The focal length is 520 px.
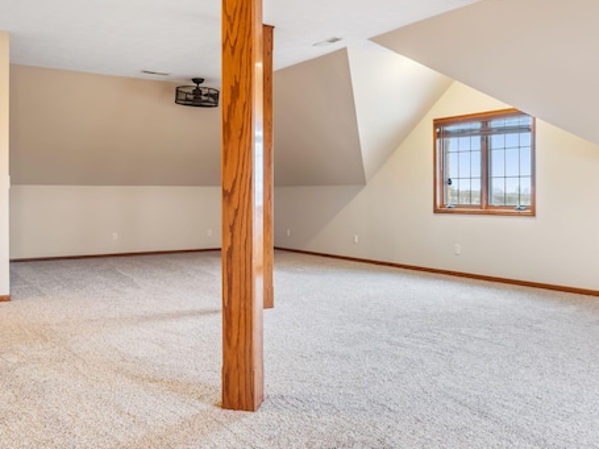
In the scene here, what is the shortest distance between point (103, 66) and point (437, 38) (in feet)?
13.0

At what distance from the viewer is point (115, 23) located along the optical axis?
4672 millimetres

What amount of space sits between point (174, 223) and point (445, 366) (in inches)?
286

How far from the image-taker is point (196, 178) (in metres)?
9.68

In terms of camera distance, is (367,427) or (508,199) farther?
(508,199)

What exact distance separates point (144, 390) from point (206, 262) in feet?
18.2

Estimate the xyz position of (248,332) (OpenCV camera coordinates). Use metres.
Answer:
(-0.26, 0.54, 2.59)

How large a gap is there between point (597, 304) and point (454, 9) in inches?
122

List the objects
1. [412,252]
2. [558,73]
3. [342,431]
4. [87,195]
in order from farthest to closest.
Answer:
[87,195], [412,252], [558,73], [342,431]

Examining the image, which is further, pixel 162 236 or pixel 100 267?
pixel 162 236

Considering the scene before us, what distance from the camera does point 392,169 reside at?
7.67 m

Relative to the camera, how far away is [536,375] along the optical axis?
3.16 metres

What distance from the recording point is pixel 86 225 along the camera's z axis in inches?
346

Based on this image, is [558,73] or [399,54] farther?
[399,54]

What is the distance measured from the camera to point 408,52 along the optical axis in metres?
5.41

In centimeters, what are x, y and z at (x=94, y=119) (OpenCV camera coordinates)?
(-301, -154, 737)

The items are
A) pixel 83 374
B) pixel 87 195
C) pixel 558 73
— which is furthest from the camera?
pixel 87 195

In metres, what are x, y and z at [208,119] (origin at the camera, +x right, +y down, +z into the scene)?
(-1.46, -1.69, 8.17)

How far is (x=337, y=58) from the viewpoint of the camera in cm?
604

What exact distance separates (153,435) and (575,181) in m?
5.12

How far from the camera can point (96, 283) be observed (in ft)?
20.5

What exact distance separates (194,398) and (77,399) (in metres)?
0.60

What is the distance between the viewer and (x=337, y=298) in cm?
546
